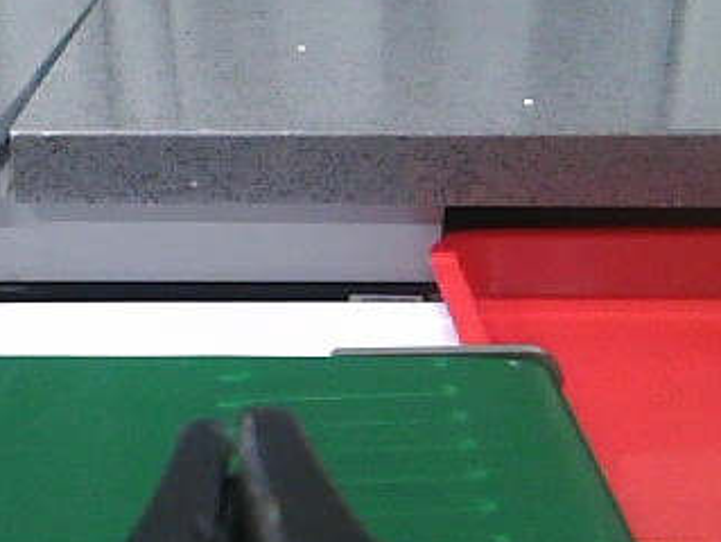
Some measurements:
Which is closer to the camera if you compare the spot at (577, 116) and the spot at (482, 380)? Reply in plain English. The spot at (482, 380) is nearer.
What's the camera's distance to the spot at (281, 448)? Answer in inches. Reply in plain English. Depth: 4.1 in.
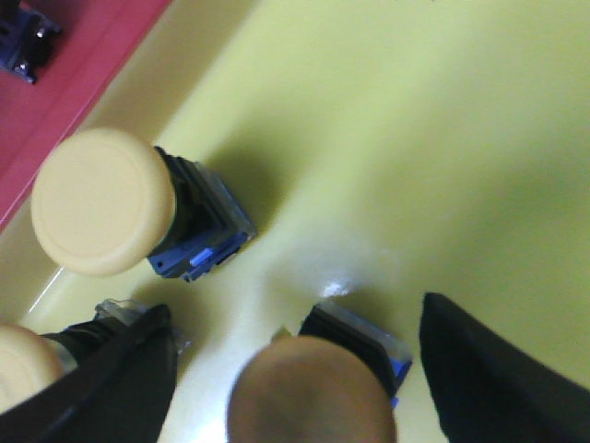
Which is closer to the camera if you compare the yellow tray at (442, 129) and the yellow button at (313, 392)? Reply in plain English. The yellow button is nearer.
What's the camera's distance to the spot at (18, 425)? Answer in inches. Reply in plain English. Depth: 2.6 in.
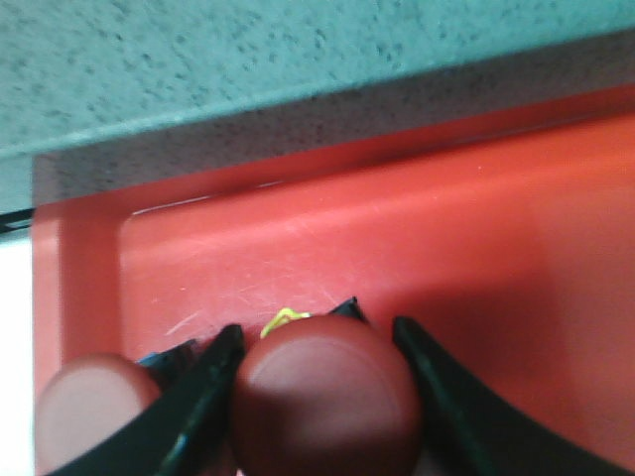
Which is closer to the camera if you compare the spot at (150, 231) and the red button at (322, 398)? Reply in plain English. The red button at (322, 398) is nearer.
What's the camera's distance to the red tray at (476, 228)? Answer in inches. Reply in plain English. Depth: 8.2 in.
